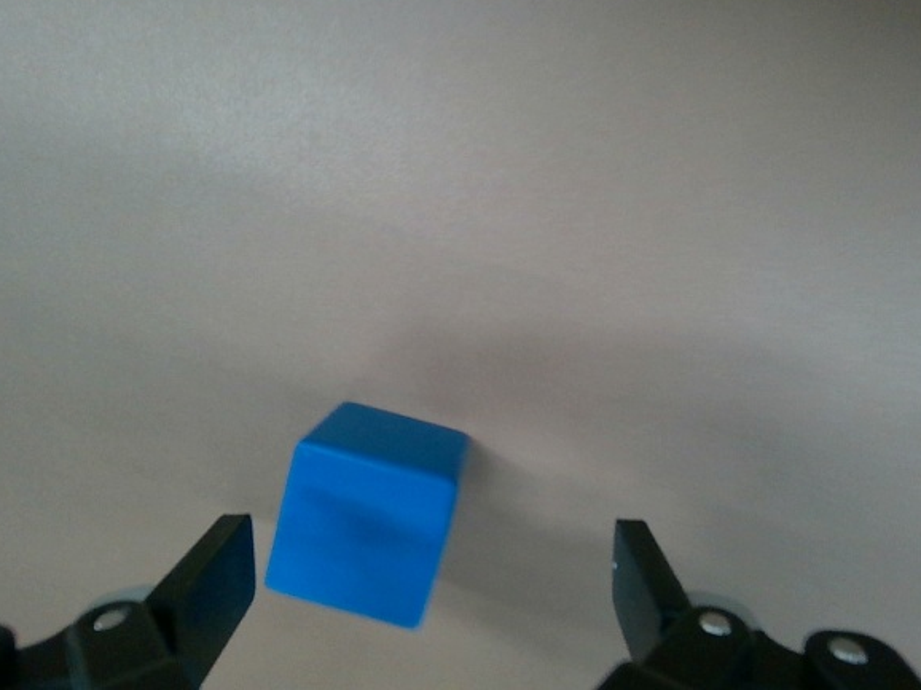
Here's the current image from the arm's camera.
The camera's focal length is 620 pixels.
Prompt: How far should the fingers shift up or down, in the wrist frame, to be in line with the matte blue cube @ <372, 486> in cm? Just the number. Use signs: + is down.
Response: -0.8

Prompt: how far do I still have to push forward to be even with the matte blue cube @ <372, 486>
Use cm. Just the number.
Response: 1.4

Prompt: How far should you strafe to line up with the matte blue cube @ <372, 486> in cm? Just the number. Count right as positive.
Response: -2.0

